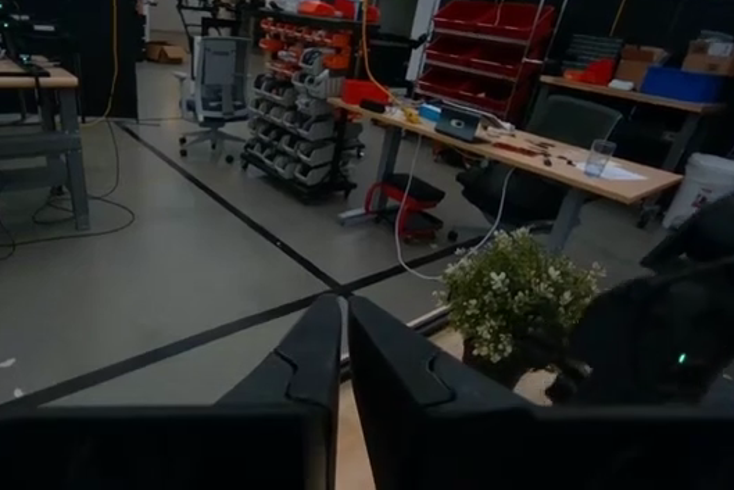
Depth to the plant located at x=518, y=294, please.
(A) 49.0 centimeters
(B) 28.9 centimeters
(A) 49.0 centimeters
left or right to line up w/ the plant located at x=518, y=294?
(A) left
(B) right
(B) right
